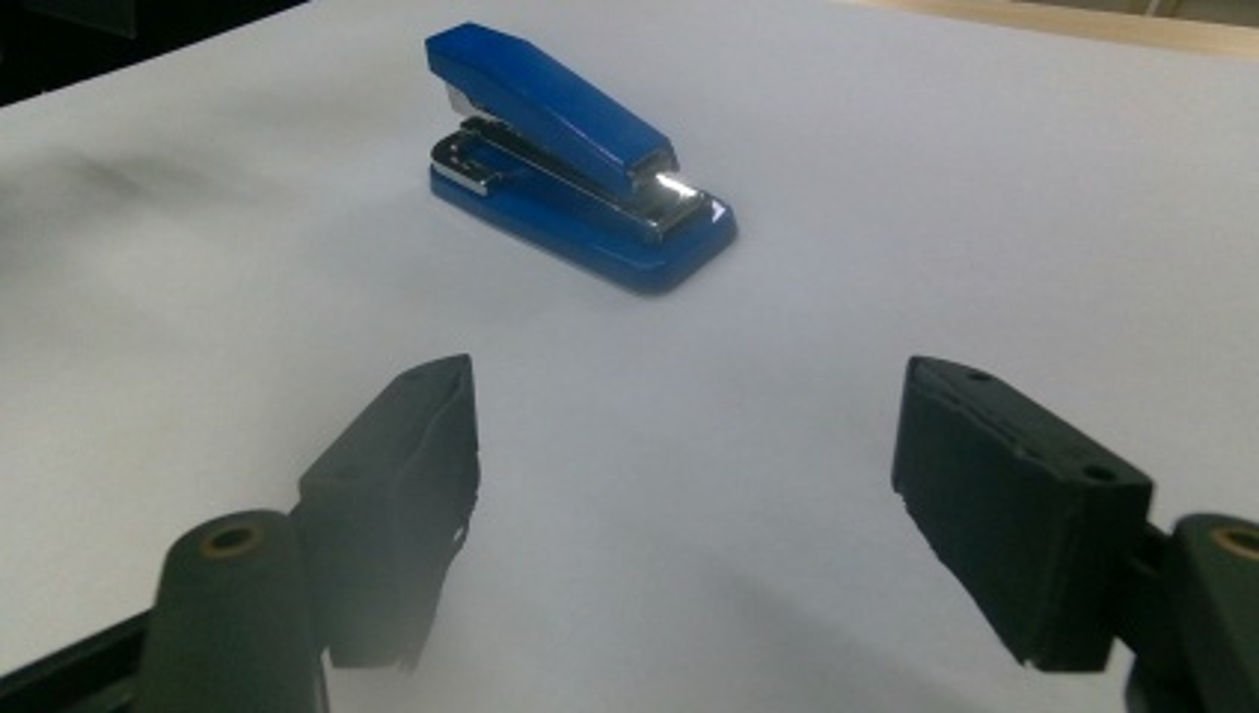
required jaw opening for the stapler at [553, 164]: 6 cm
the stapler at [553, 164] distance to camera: 23 cm
